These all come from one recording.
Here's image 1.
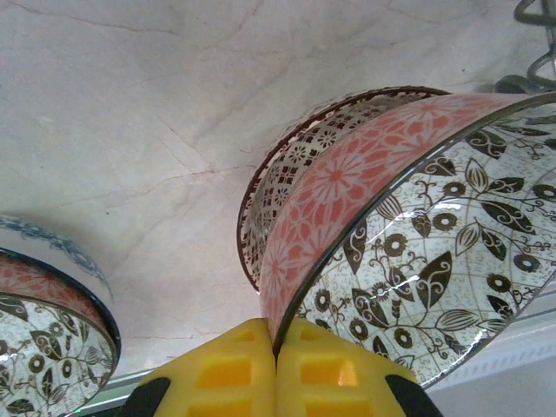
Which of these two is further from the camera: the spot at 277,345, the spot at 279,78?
spot at 279,78
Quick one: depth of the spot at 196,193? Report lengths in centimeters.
18.5
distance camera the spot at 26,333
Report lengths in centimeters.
17.8
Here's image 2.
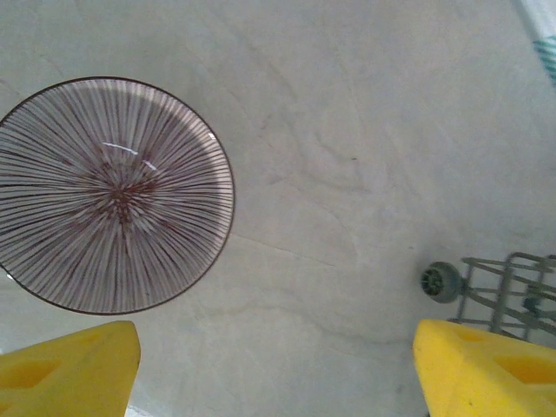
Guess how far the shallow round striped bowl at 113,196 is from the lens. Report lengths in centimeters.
20.4
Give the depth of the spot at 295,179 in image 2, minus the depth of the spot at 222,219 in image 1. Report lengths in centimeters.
6.2
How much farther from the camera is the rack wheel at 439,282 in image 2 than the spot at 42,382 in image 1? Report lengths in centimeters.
11.8
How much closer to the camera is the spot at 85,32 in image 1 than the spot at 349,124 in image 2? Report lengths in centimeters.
13.6
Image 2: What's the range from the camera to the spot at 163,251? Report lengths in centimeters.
20.1
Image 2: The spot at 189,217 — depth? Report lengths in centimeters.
20.6
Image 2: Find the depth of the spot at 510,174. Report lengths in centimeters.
35.0
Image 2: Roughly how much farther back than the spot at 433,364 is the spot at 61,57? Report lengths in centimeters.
11.0
